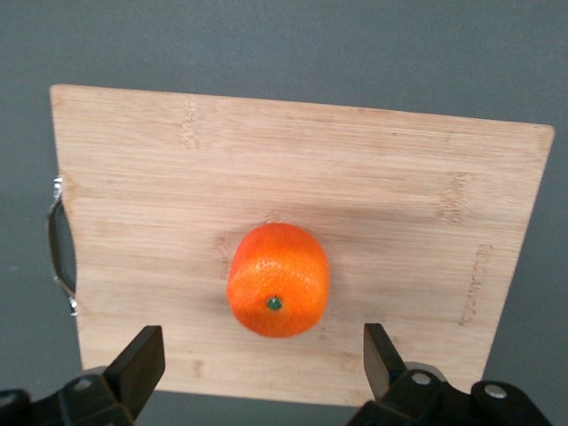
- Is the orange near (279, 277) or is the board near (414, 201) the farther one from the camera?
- I'd go with the board.
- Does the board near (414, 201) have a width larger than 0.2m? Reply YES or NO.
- YES.
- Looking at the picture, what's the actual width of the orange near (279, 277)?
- I'd say 0.059m.
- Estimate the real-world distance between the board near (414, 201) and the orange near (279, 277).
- Looks like 0.110m.
